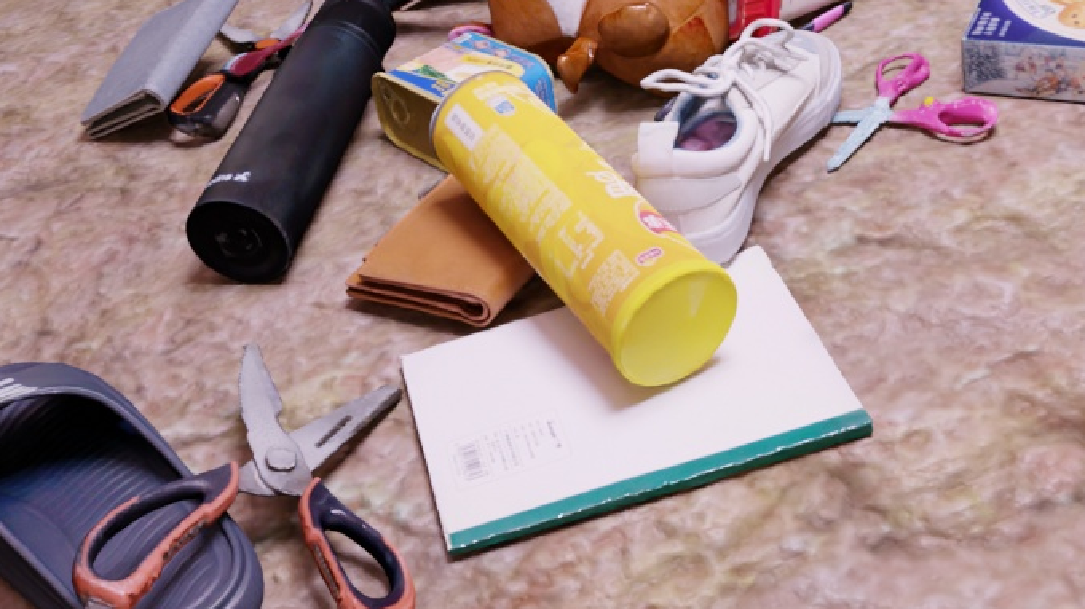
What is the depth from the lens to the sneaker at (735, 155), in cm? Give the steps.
Edge pixels: (821, 34), (679, 233)
Physical size across the line of sight ~ 14.5 cm
Apparent size = sqrt((821 - 679)**2 + (233 - 34)**2) = 244 px
Focal length ~ 1460 px
Distance = focal length * physical size / apparent size = 1460 * 14.5 / 244 = 86.8 cm
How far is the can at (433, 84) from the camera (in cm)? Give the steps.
Edge pixels: (385, 134), (540, 57)
Physical size across the line of sight ~ 11.7 cm
Apparent size = sqrt((540 - 385)**2 + (134 - 57)**2) = 173 px
Distance = focal length * physical size / apparent size = 1460 * 11.7 / 173 = 98.7 cm
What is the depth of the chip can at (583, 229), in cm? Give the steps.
Edge pixels: (447, 96), (710, 359)
Physical size across the line of sight ~ 20.1 cm
Apparent size = sqrt((710 - 447)**2 + (359 - 96)**2) = 372 px
Distance = focal length * physical size / apparent size = 1460 * 20.1 / 372 = 78.9 cm
